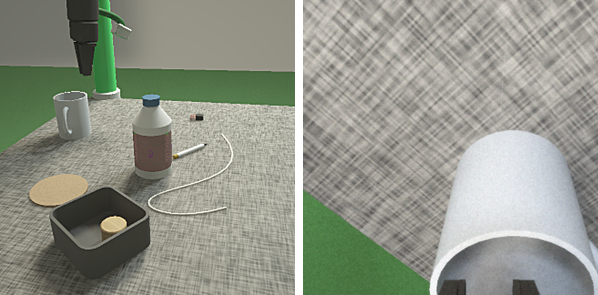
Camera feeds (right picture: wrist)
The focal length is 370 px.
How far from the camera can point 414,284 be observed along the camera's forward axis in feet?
4.716

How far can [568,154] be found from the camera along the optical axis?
0.232 meters

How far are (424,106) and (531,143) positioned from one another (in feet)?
0.225

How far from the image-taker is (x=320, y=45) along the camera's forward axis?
222 millimetres

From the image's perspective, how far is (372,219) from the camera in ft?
0.914

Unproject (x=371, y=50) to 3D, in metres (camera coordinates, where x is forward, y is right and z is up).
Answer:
(0.219, -0.045, 0.055)

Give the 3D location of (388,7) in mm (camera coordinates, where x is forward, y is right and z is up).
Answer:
(206, -33, 75)

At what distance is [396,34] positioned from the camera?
8.36 inches

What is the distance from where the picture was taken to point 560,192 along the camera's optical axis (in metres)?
0.181

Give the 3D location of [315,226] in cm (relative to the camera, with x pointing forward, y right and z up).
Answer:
(135.6, -46.4, -27.5)

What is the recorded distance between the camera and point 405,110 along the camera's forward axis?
234 mm

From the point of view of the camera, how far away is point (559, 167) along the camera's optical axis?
20.6cm

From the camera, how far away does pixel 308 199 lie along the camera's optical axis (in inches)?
51.25
